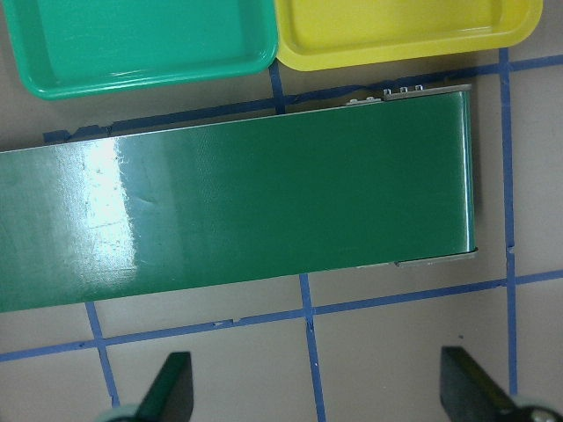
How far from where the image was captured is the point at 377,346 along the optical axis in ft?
1.603

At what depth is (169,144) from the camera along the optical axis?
36.4 cm

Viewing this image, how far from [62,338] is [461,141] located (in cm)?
48.0

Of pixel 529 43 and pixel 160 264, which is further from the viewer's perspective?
pixel 529 43

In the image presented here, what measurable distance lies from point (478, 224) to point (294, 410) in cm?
31.3

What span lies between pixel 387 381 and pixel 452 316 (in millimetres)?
111

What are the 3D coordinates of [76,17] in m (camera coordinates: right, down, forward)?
(-0.203, -0.191, 0.401)

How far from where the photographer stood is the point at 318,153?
0.368 metres

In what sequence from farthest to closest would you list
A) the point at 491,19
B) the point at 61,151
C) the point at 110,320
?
1. the point at 110,320
2. the point at 491,19
3. the point at 61,151

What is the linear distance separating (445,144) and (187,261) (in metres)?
0.260

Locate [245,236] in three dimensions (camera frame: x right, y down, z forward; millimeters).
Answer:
(-35, 24, 382)

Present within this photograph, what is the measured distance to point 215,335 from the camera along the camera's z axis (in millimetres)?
480

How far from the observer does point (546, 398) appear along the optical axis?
511mm

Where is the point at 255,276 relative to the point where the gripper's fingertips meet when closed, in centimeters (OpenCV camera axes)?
(-3.8, 0.5, 22.9)

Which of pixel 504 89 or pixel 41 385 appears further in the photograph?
pixel 41 385

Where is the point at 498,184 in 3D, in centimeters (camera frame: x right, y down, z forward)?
(23.6, -3.0, 45.0)

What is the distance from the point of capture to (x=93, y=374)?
48.8 cm

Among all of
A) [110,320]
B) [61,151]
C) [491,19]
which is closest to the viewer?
[61,151]

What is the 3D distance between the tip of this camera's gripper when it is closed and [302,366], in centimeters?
35.6

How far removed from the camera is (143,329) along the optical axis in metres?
0.476

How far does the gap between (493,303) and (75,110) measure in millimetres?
512

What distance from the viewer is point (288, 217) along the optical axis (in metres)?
0.379

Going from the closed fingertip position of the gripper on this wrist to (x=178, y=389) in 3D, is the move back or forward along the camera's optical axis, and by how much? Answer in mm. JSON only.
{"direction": "back", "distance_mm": 33}

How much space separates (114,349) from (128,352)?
0.017 metres

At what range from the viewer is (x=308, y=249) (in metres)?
0.385

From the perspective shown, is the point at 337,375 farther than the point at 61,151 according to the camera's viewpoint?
Yes

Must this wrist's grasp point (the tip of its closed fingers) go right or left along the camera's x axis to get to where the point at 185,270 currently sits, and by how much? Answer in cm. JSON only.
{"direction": "left", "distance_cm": 10.5}
